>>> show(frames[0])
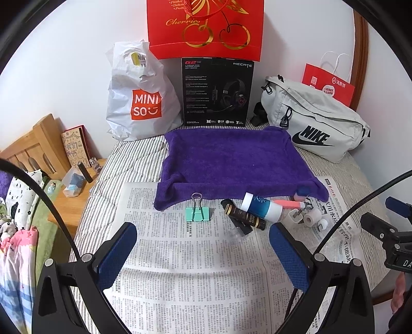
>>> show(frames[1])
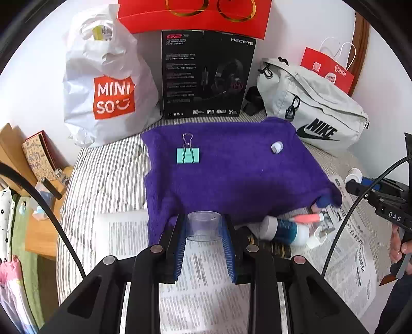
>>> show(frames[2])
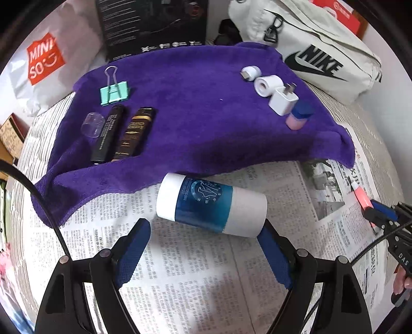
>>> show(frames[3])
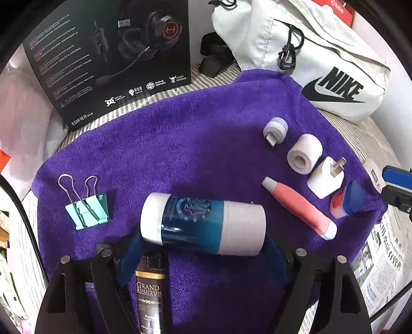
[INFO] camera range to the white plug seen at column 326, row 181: 0.110 meters.
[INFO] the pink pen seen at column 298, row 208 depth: 0.112 meters.
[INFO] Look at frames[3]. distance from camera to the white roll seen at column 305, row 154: 0.119 meters.
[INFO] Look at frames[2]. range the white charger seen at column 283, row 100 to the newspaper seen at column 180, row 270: 0.209 meters.
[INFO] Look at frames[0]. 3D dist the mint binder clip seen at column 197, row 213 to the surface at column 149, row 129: 0.298 meters.
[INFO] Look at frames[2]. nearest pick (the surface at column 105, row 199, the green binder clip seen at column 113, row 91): The surface at column 105, row 199.
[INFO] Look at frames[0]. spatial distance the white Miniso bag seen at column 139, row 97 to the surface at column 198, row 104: 0.185 meters.
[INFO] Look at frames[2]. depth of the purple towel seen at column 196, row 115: 0.166 meters.
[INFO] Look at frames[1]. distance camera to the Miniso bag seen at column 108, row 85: 0.207 meters.
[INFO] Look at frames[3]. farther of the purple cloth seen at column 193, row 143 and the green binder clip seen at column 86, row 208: The purple cloth.
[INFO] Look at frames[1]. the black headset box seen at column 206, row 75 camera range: 0.306 meters.
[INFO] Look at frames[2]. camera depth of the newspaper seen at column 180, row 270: 0.112 meters.
